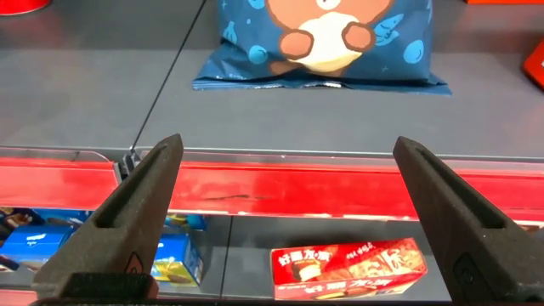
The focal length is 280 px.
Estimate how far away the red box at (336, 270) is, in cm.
45.7
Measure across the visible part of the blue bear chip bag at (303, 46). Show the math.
Real size ≈ 16.8 cm
Opposite edges: (220, 46), (431, 46)
Apparent size = 431 − 220 = 211 px
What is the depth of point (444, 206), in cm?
8.7
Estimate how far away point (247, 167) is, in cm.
19.2
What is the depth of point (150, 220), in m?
0.088
